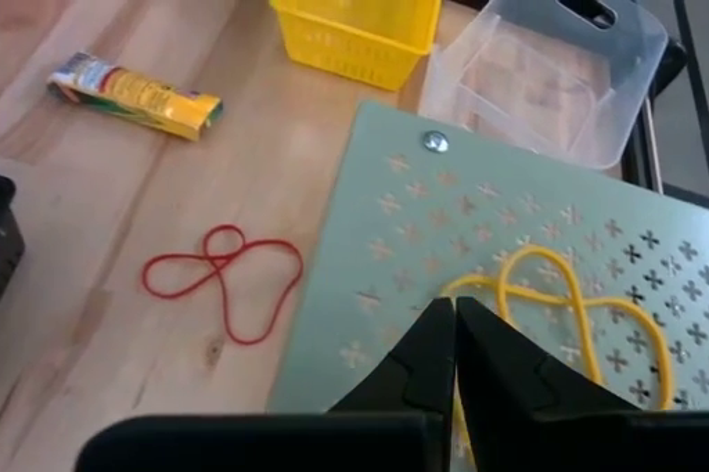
Q: In gripper-forward terms, how far away is the black slotted basket at column 2, row 244 from the tips?
A: Around 4.1 inches to go.
Q: To get my fingers lined up with the black slotted basket at column 2, row 244, which way and how far do I move sideways?
A: That's 8.3 inches to the left.
